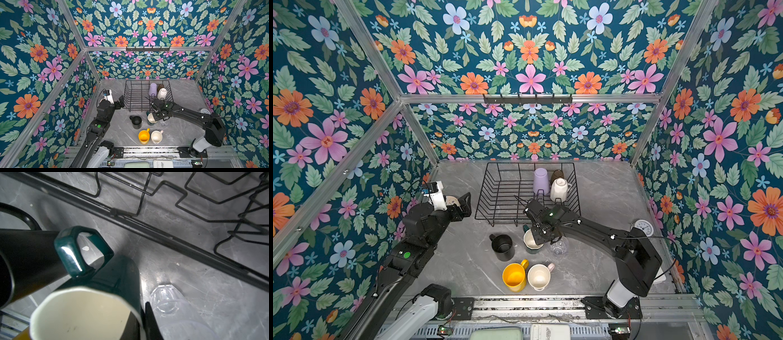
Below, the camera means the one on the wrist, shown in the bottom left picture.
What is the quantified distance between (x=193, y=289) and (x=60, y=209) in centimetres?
28.4

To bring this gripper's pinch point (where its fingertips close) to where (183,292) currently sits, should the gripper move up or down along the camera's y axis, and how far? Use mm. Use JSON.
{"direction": "down", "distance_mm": 22}

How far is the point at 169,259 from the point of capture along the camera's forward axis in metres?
0.176

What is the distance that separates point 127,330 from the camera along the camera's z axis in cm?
6.0

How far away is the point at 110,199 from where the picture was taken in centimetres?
15.9

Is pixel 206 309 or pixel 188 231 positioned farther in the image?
pixel 206 309

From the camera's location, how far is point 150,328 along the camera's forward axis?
0.062 meters

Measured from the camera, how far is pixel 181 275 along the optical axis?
0.590 feet

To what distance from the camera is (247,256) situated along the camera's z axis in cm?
16.8

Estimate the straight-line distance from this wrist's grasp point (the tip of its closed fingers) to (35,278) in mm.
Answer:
120

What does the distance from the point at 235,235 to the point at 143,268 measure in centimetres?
16.7

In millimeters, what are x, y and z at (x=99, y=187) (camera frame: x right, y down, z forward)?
(-68, -101, 155)

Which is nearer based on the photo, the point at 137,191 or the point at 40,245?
the point at 40,245

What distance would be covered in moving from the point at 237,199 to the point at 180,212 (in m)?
0.086

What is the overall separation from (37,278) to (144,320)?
127 mm

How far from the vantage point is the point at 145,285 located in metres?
0.187

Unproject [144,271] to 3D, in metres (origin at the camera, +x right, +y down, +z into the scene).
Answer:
(0.006, 0.033, 0.182)

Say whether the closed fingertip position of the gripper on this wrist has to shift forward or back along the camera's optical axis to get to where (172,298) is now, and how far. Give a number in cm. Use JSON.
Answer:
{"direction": "forward", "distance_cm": 9.0}

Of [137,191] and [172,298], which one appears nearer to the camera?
[137,191]

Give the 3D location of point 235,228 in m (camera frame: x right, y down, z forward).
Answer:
(0.159, -0.038, 0.158)

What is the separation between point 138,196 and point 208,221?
0.123 m

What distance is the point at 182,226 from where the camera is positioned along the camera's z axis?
163mm

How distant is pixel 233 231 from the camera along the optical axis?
0.524 ft

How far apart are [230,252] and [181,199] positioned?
123 millimetres

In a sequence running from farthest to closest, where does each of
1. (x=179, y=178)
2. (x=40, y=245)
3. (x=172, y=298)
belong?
(x=172, y=298)
(x=179, y=178)
(x=40, y=245)

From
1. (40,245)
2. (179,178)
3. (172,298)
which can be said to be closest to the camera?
(40,245)

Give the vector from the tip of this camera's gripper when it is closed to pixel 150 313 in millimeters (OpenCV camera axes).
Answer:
(9, -5, -20)
